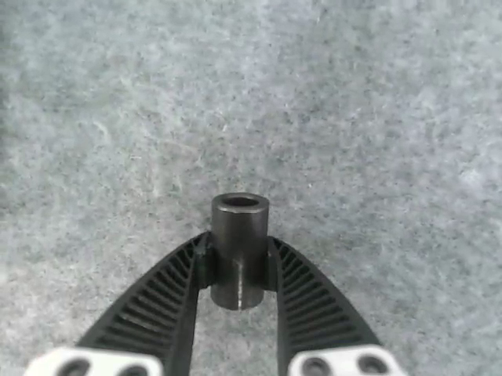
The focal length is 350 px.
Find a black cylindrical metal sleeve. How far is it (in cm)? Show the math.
Location: (239, 222)
Edges: (237, 309), (240, 193)
Apparent span = sqrt((240 - 237)^2 + (309 - 193)^2) = 116 px
Actual span ≈ 4.0 cm
Depth = focal length * actual span / apparent span = 350 * 4.0 / 116 = 12.1 cm
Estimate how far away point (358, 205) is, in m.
0.140
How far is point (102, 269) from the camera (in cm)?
14.3
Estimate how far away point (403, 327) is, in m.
0.138
